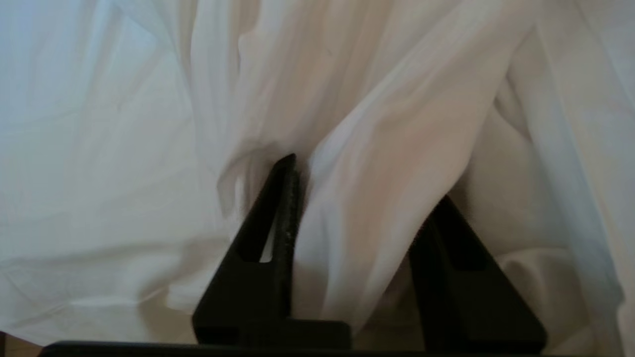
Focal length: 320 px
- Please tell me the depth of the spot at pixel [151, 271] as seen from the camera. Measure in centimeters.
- 20.3 cm
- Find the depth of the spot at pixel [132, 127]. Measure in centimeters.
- 21.1 cm
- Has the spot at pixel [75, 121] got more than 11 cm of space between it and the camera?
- Yes
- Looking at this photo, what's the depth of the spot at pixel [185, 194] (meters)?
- 0.196 m
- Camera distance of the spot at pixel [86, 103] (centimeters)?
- 22.2 cm
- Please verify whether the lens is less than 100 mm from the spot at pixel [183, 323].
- No
